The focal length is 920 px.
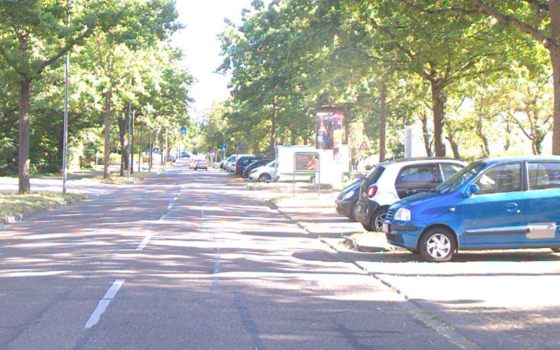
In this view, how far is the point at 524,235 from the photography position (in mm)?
14466

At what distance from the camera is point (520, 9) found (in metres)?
29.0

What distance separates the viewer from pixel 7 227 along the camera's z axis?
22.2m

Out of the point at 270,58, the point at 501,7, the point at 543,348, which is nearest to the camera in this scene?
the point at 543,348

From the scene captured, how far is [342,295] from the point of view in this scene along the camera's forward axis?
417 inches

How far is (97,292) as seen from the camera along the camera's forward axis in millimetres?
10441

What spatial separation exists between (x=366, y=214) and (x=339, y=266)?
5613mm

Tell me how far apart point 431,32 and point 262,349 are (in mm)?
24474

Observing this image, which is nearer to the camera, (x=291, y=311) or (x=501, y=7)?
(x=291, y=311)

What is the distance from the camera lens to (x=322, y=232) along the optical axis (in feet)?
65.9

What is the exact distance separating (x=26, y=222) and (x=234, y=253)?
35.3ft

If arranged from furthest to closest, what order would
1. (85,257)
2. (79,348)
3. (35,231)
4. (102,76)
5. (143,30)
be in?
(102,76)
(143,30)
(35,231)
(85,257)
(79,348)

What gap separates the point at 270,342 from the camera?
7.76m

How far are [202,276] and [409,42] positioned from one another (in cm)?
2374

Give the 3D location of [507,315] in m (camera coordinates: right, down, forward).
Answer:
(2.28, 1.35, 9.47)

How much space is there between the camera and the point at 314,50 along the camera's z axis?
33.7 meters

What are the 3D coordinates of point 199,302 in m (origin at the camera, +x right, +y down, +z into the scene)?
(-0.87, 1.30, 9.82)

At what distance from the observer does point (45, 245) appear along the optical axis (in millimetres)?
16175

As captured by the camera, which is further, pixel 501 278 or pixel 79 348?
pixel 501 278

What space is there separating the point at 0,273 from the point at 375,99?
46.9m

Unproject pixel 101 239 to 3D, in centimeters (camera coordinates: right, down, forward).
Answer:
(-342, 117, 1737)

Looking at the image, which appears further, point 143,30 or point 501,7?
point 143,30

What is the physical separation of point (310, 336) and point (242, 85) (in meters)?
57.5
